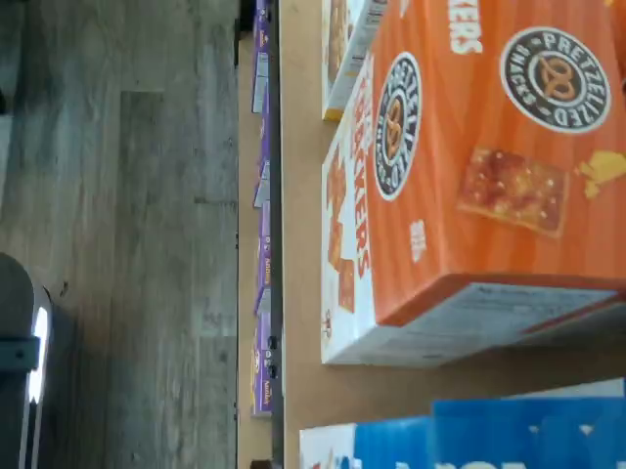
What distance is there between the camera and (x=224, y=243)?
1.109 metres

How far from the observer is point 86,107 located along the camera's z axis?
3.759 ft

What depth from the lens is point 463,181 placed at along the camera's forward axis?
0.182 metres

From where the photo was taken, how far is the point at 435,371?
0.372m

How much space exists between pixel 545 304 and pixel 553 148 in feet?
0.174

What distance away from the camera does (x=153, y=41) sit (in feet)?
4.004

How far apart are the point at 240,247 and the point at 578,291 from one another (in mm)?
893

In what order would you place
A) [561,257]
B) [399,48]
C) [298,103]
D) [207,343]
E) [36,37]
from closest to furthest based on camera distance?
[561,257] → [399,48] → [298,103] → [207,343] → [36,37]

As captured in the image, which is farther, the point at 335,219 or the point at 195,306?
the point at 195,306

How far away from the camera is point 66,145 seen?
43.86 inches

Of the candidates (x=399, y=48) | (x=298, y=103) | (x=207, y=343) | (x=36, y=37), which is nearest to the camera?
(x=399, y=48)

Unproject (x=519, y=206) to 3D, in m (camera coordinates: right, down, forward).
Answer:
(0.060, -0.012, 0.179)

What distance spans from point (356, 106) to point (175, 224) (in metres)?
0.852

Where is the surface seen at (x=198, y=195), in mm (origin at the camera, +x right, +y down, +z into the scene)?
(-236, -94, 1130)

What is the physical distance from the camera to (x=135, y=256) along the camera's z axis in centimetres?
107.0

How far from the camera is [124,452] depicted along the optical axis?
0.964 metres

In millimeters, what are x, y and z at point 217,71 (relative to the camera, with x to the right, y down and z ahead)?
(-215, -359, 1224)

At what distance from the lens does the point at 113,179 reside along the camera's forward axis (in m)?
1.109

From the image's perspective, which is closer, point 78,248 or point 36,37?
point 78,248

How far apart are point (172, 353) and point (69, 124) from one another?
482 millimetres

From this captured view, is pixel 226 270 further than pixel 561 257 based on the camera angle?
Yes

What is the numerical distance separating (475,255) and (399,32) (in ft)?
0.345

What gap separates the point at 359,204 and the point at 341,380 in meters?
0.134
